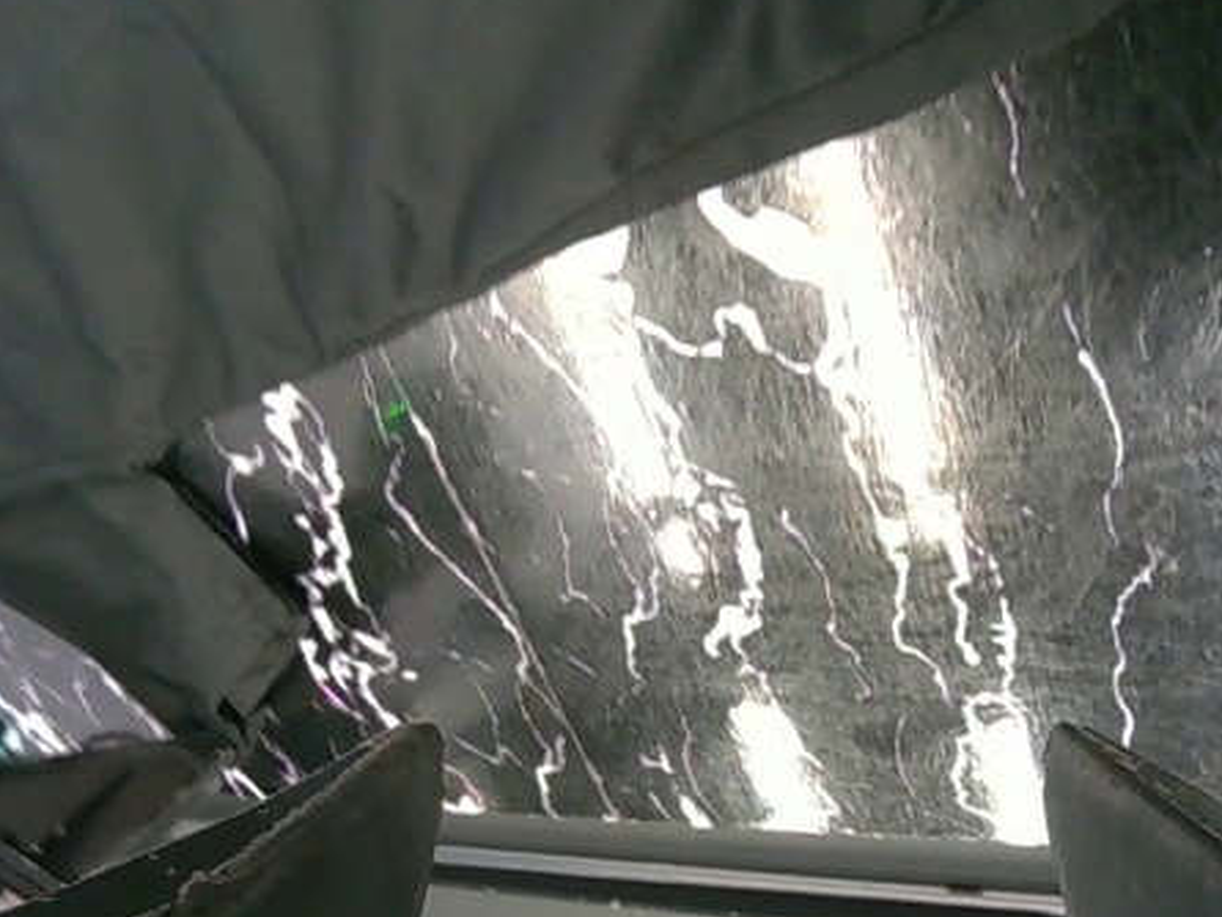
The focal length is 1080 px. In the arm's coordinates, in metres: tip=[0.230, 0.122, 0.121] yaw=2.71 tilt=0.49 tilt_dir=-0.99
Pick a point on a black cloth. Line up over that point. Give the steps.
Black cloth: pixel (177, 171)
Where the gripper would land: (957, 424)
Gap right in the image: about -0.209 m
Gap up in the image: about 0.036 m
Image right, in the arm's axes = (cos(yaw), sin(yaw)) = (cos(2.71), sin(2.71)) = (-0.908, 0.418)
Image up, in the arm's axes = (-sin(yaw), cos(yaw)) = (-0.418, -0.908)
Move = gap right * image right + gap up * image up = -0.209 * (-0.908, 0.418) + 0.036 * (-0.418, -0.908) = (0.175, -0.120) m
Target = tip + move = (0.230, 0.122) + (0.175, -0.120) = (0.405, 0.002) m
Length of the move = sqrt(0.175^2 + (-0.120)^2) = 0.212 m
Already lined up (within 0.02 m)? 0.212 >= 0.02, so no
